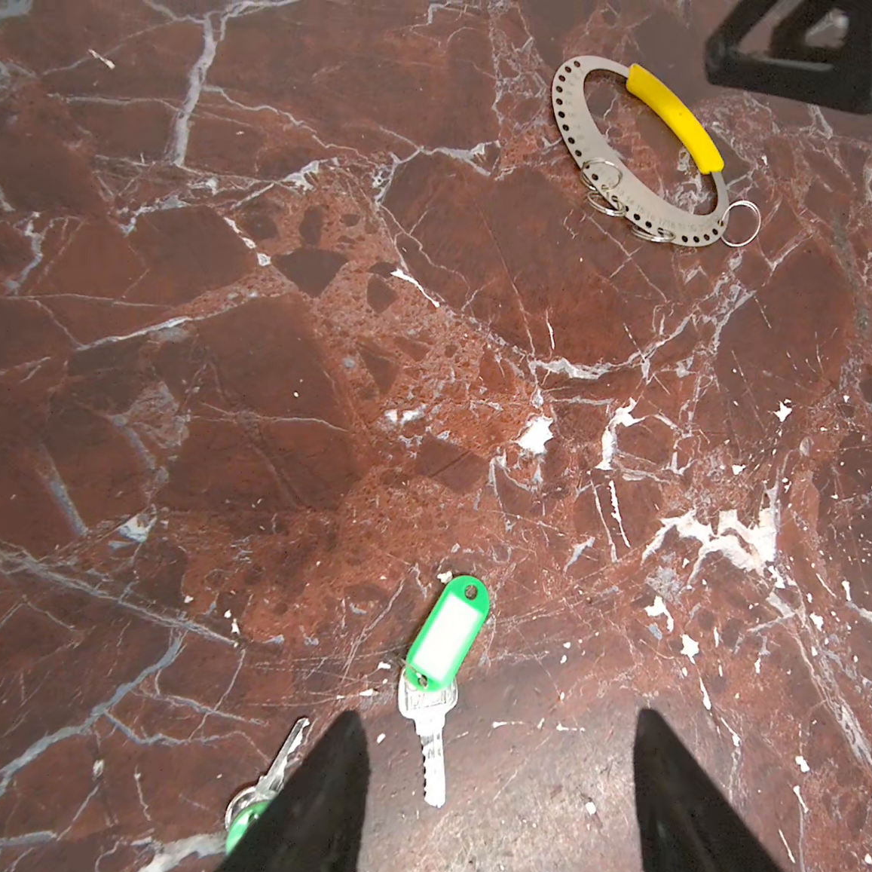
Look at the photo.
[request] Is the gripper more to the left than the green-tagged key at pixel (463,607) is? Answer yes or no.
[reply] no
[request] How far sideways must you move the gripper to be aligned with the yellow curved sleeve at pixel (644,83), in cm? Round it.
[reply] 9 centimeters right
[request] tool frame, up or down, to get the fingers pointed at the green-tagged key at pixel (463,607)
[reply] down
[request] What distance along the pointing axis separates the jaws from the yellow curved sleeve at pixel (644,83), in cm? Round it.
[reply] ~31 centimeters
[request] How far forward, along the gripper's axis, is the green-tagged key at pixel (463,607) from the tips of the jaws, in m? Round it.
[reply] ~0.11 meters
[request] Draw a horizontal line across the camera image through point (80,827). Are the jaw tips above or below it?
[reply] above
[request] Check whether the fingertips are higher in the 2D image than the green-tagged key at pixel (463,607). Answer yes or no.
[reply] no
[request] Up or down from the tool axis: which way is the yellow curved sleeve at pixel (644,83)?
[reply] up
